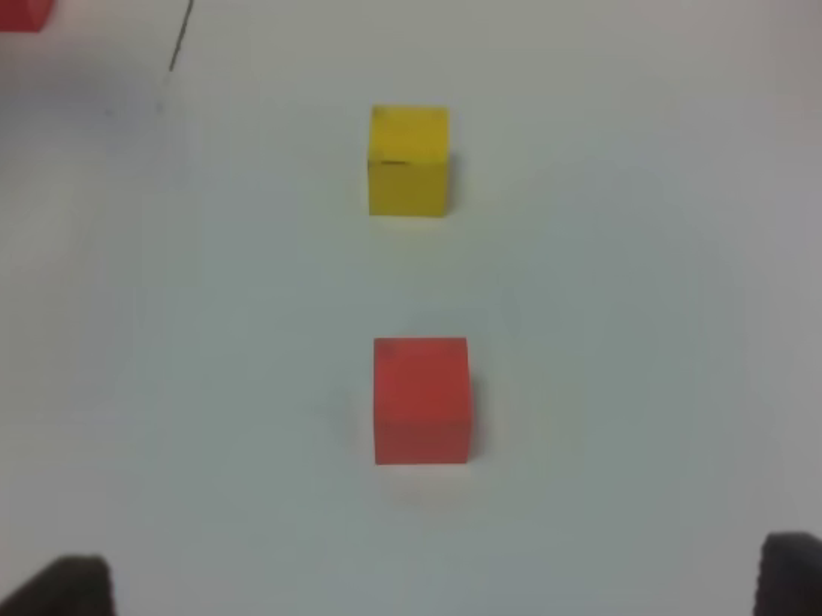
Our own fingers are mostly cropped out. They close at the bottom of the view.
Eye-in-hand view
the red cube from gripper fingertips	25 centimeters
